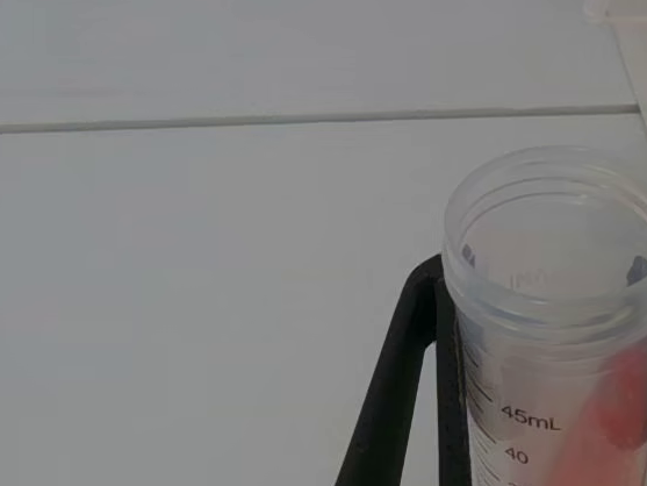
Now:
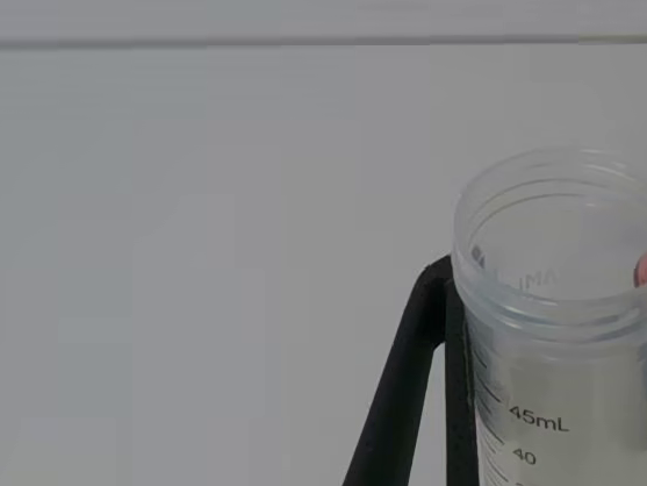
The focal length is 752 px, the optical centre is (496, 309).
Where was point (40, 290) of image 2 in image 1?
out of view
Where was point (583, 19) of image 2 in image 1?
[291, 100]
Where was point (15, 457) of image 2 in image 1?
out of view
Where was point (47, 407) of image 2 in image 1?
out of view
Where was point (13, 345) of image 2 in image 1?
out of view
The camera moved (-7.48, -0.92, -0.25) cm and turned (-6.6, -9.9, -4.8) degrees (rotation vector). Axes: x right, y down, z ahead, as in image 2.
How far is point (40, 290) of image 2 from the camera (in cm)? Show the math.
Match in image 1: out of view, so can't triangulate
Depth by eye ≈ 33.7 cm
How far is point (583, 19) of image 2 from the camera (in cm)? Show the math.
Match in image 1: (291, 100)
Lens distortion: small
Corrected for the turn = (291, 100) rotated by (6.6, 9.9, 4.8) degrees = (442, 0)
Shift in x = 442 - 583 = -141 px
Pixels from centre = 442 - 496 = -54 px
Depth = (focal length * move right - pixels from centre * move ahead) / shift = (752 * (-7.48) - (-54) * (-0.25)) / (-141) = (-5624.96 - 13.5) / (-141) = -5638.46 / (-141) = 40.0 cm
